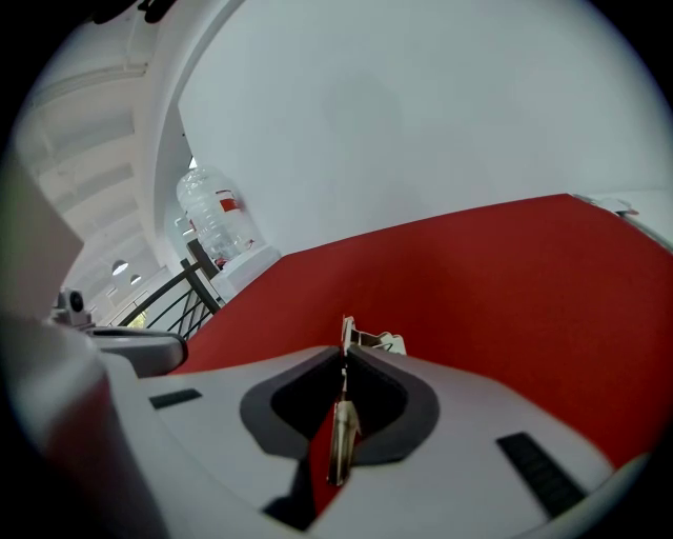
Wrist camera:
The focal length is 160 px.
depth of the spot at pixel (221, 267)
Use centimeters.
approx. 67 centimeters
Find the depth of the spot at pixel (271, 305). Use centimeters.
approx. 36 centimeters
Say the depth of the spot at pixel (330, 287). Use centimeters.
approx. 32 centimeters
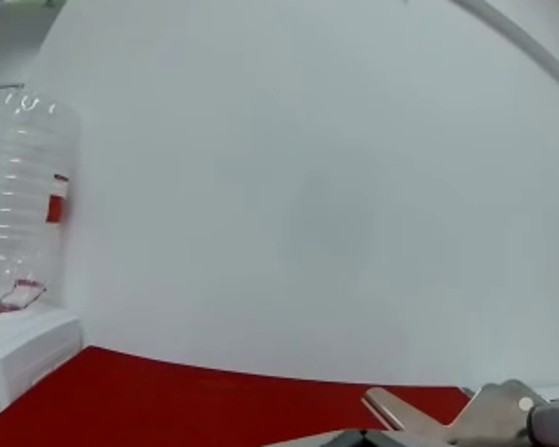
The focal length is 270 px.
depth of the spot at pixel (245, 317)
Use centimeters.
approx. 69 centimeters
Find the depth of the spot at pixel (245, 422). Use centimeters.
approx. 46 centimeters
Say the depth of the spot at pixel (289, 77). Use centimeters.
approx. 74 centimeters
